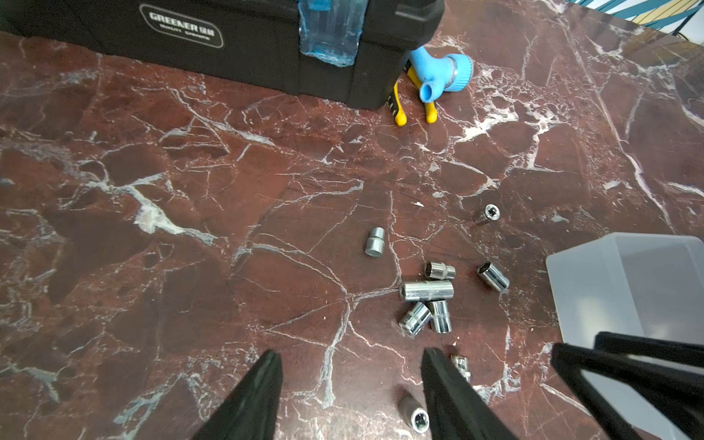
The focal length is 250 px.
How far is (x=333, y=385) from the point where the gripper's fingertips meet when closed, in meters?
0.132

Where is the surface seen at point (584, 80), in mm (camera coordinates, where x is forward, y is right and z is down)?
(384, 366, -203)

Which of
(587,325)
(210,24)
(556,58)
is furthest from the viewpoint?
(556,58)

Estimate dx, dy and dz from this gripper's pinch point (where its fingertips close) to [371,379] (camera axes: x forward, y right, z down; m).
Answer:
(0.113, 0.018, 0.076)

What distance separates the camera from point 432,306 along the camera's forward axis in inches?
8.80

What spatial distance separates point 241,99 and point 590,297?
38.3 centimetres

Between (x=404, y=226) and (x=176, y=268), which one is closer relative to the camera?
(x=176, y=268)

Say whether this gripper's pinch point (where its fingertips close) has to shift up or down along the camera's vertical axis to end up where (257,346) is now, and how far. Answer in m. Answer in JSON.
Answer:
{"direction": "down", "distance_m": 0.046}

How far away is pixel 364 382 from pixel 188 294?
0.525ft

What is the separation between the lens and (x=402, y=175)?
0.271 meters

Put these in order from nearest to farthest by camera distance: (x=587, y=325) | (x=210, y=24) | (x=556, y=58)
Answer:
1. (x=210, y=24)
2. (x=587, y=325)
3. (x=556, y=58)

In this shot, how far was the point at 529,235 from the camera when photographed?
0.281 metres

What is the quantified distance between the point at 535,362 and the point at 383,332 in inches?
6.15

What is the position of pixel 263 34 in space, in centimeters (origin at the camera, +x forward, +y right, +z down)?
(20.3, -7.2, -14.3)

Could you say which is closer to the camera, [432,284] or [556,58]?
[432,284]

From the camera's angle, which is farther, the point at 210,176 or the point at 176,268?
the point at 210,176

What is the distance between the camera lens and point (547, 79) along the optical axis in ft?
1.204

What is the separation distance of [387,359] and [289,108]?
0.253 meters

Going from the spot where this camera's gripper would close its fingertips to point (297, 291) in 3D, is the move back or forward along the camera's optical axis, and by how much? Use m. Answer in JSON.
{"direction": "forward", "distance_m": 0.122}

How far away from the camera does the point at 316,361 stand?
0.204 meters

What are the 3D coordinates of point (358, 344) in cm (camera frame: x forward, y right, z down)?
(21.4, 0.7, 10.2)

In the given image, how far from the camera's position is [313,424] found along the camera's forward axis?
0.629ft

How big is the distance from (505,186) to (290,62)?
26.9cm

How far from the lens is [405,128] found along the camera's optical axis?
290mm

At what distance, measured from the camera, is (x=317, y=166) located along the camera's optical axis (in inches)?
10.03

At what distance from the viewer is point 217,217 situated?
222 mm

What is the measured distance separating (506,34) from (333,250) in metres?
0.416
